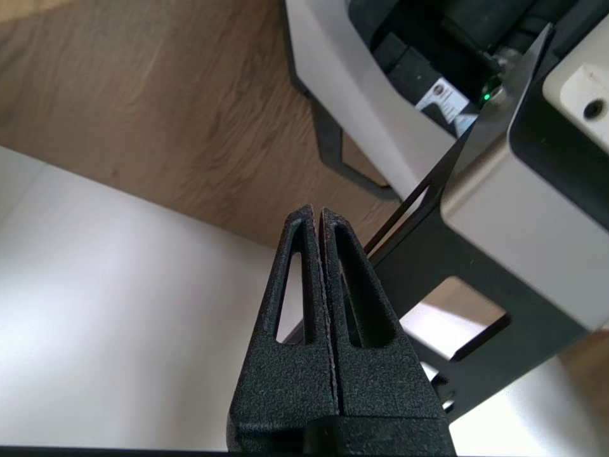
nearer the camera? the spot at column 224, row 304 or the spot at column 23, row 302
Answer: The spot at column 23, row 302.
Please give distance of the spot at column 123, row 285 from the spot at column 198, row 339. I need it in cm.
Answer: 15.7 centimetres.
Say how far the spot at column 100, row 381 is from the spot at column 247, row 109. I need it in cm.
Answer: 52.0 centimetres.
Is it the spot at column 100, row 381 or the spot at column 123, row 285 that's farther from the camera?
Answer: The spot at column 123, row 285.
Which of the two, the spot at column 311, row 155 or the spot at column 198, row 339, is further from the camera?
Answer: The spot at column 311, row 155.
If you measured straight from the spot at column 311, row 155 to the spot at column 224, row 304 with a ruler, what would you get? I need it in cm.
Answer: 35.2 centimetres.
